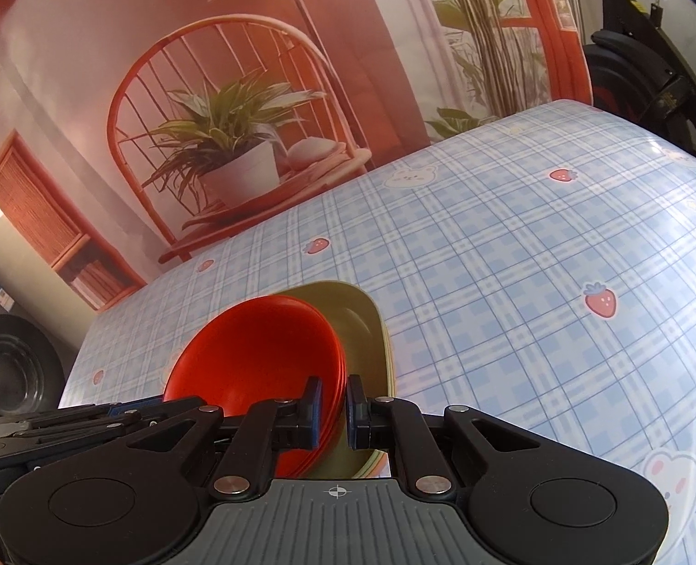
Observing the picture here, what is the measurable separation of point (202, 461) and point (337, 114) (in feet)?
1.875

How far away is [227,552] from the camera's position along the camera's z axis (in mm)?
36

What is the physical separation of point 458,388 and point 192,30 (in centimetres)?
57.4

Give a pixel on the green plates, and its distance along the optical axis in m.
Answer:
[363, 323], 0.213 m

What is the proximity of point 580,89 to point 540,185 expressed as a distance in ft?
1.512

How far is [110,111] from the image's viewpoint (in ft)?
1.390

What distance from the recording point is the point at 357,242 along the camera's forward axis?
34.0cm

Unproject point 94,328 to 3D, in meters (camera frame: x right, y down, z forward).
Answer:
(-0.459, 0.076, 0.496)

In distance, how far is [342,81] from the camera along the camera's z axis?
1.626 feet

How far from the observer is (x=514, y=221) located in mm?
272

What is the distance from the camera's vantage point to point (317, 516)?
0.046m

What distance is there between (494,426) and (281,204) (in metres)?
0.582

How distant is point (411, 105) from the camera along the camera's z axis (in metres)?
0.540

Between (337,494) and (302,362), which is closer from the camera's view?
(337,494)

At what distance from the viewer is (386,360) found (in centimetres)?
17.8

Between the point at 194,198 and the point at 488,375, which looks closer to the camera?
the point at 488,375

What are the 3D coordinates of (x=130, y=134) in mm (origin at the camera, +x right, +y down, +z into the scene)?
(-365, -261, 463)

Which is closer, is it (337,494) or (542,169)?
(337,494)
